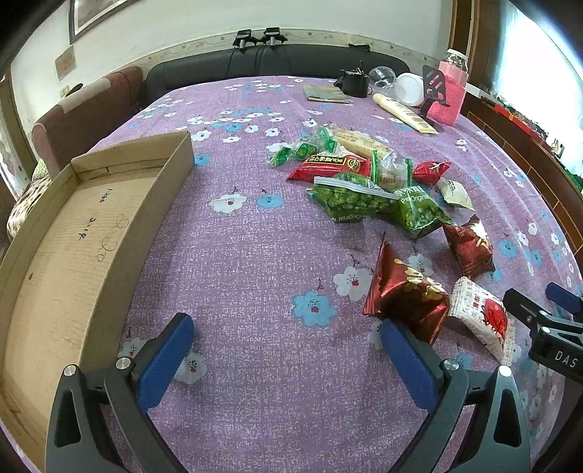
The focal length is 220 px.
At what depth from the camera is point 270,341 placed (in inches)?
4.18

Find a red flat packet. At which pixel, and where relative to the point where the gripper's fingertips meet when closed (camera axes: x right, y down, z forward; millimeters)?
(325, 165), offset (31, -103, 37)

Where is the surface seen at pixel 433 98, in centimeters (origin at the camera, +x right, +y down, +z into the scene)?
(27.1, -28.3, 27.7)

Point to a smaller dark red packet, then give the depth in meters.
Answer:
(470, 246), 0.115 meters

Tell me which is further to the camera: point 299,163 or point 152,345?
point 299,163

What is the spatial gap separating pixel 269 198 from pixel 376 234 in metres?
0.085

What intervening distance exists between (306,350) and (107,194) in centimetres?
23.6

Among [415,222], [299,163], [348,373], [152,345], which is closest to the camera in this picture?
[152,345]

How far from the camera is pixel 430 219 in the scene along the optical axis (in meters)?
0.125

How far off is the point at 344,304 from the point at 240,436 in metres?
0.089

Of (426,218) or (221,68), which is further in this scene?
(221,68)

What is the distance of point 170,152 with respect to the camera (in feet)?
0.593

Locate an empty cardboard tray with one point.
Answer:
(69, 236)

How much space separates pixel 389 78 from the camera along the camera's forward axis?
34.7cm

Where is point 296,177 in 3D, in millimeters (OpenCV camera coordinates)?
(7, -61, 182)

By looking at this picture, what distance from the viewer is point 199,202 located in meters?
0.166

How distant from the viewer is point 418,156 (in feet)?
0.735

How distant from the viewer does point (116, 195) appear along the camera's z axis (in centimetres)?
17.1

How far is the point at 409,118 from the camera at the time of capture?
0.933 ft

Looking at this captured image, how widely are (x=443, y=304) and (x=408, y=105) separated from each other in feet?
1.640
